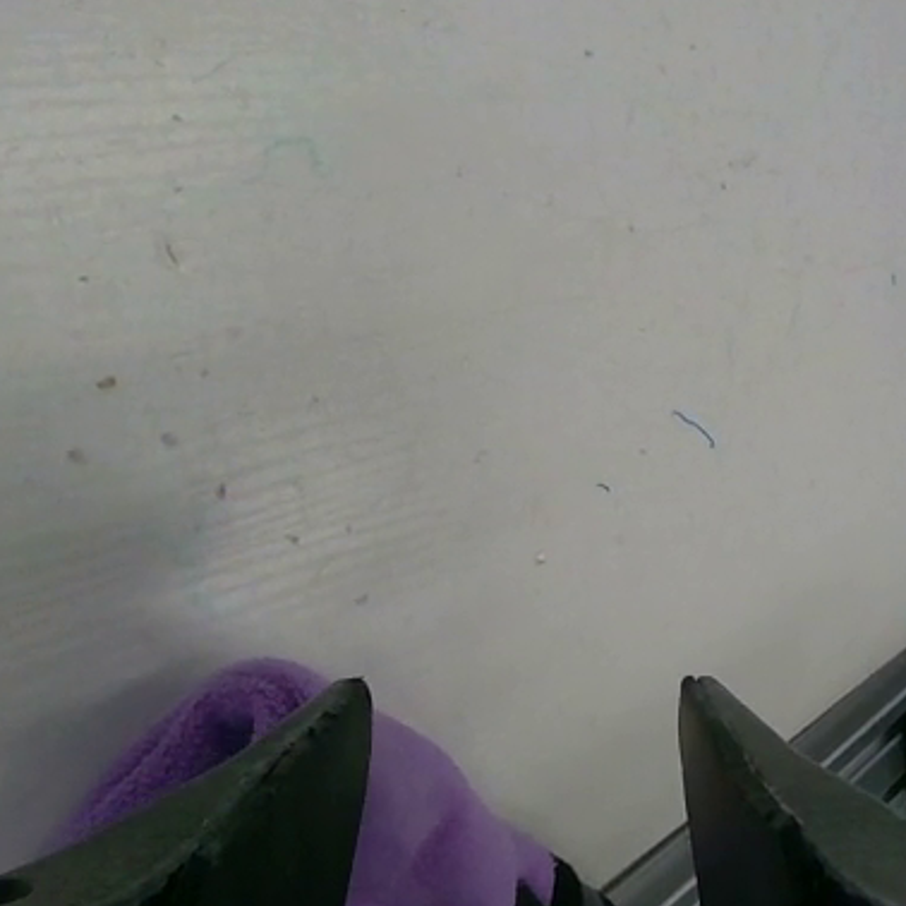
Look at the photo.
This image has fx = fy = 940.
In camera coordinates, the light purple towel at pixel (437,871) has a depth of 22.6 centimeters.
The left/right gap between the gripper fingers and the light purple towel measures 2.6 centimeters left.
